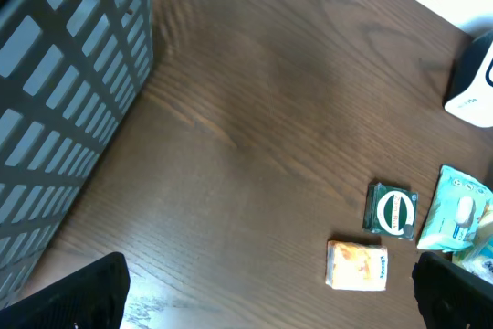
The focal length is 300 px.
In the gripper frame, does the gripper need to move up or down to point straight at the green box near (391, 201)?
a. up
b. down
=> b
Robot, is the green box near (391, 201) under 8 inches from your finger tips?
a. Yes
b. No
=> b
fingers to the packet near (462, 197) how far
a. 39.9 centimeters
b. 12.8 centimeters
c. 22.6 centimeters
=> a
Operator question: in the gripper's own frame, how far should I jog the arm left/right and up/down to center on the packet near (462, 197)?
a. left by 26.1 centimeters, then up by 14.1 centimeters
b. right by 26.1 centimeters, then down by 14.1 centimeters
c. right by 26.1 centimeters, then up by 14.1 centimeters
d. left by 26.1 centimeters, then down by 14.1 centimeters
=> b
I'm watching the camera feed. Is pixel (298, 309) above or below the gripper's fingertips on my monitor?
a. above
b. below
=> b
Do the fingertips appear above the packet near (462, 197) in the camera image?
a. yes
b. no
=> b
